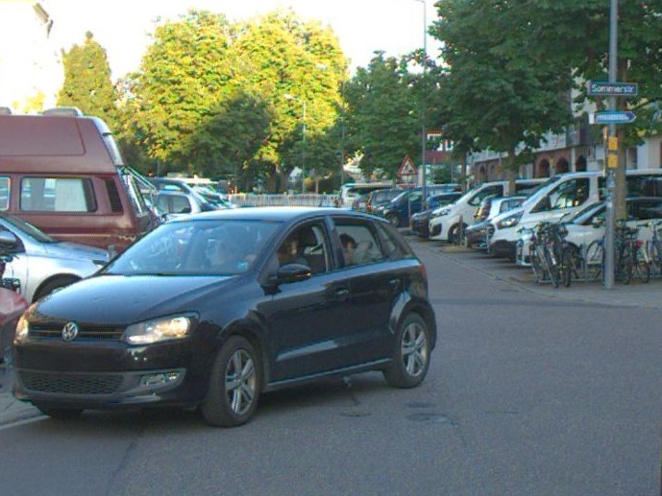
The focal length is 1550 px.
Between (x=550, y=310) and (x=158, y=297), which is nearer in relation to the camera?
(x=158, y=297)

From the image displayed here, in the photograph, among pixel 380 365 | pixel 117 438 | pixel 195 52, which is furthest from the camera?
pixel 195 52

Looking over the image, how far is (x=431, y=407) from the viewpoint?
1137 cm

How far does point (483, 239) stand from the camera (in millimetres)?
38935

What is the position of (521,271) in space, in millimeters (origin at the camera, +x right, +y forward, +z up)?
(3759, 30589, -458)

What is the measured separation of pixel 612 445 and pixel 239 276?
2.86 m

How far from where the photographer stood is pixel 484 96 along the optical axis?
42425mm

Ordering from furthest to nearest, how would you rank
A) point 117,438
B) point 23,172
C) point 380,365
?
point 23,172, point 380,365, point 117,438

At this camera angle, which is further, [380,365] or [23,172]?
[23,172]

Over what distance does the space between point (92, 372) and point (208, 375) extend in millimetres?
812

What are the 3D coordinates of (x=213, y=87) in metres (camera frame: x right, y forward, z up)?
(-5.68, 75.45, 7.43)

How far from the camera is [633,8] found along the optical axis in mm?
27626

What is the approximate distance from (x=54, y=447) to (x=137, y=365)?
0.85 metres

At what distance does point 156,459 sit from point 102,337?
4.48 feet

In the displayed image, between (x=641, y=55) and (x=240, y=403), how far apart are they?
19.7 metres

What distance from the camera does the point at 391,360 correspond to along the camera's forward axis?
39.4 feet

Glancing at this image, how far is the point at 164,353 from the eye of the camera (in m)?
10.1

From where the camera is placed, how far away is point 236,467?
28.8ft

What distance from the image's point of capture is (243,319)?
1039 centimetres

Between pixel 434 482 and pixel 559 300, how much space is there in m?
14.8

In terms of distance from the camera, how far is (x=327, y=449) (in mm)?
9319

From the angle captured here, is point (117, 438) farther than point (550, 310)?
No

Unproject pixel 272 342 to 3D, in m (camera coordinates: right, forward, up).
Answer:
(-0.41, 10.82, -0.63)
